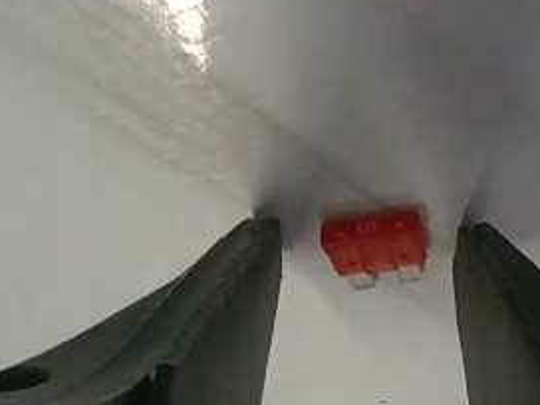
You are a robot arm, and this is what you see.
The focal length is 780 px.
Question: Give me the direct distance from pixel [118, 153] to pixel [185, 320]. [inches] Tell me briefly.
Answer: ~2.3 in

Question: Checking: how far is pixel [332, 118] from pixel [296, 18] (inches)? Answer in a sentence.
Answer: It comes to 0.8 in.

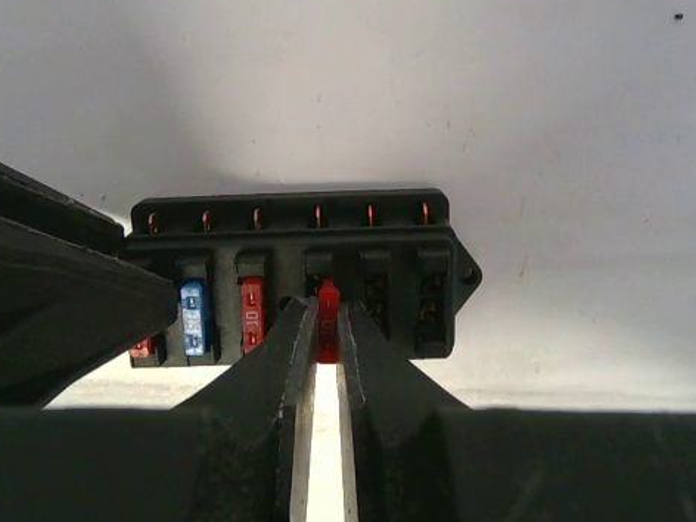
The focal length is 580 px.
Question: Give me the direct distance from pixel [159, 208] to pixel [236, 102]. [inches] Tell me briefly.
Answer: ~1.5 in

Question: Checking: how far is pixel [62, 245] from pixel [500, 196] (inches)? Answer in a sentence.
Answer: It comes to 4.9 in.

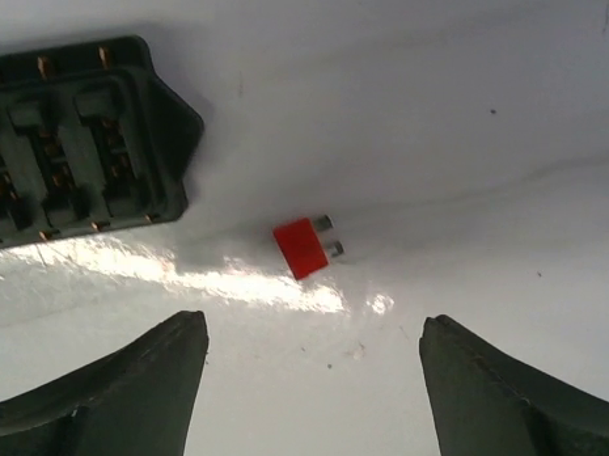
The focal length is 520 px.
Question: Give me the direct distance from pixel [261, 30] to pixel [595, 126]. [inches] Tell me briefly.
Answer: ~4.2 in

Question: Checking: how far is pixel [369, 425] from pixel [371, 57] (inches)? Answer in a sentence.
Answer: It comes to 5.3 in.

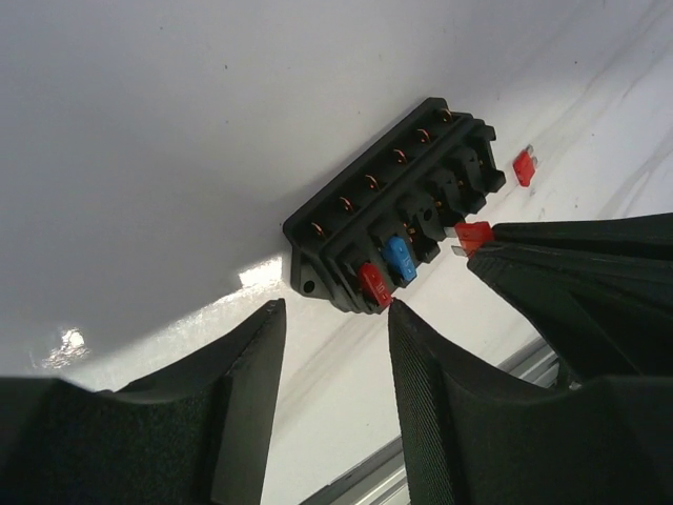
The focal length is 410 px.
Question: Give me the direct distance from pixel [385, 246] to pixel [614, 332]. [inches] Tell me briefly.
Answer: ~2.9 in

Question: Checking: how far is pixel [477, 37] from pixel [23, 78] (inches)? Answer in a sentence.
Answer: It comes to 7.1 in.

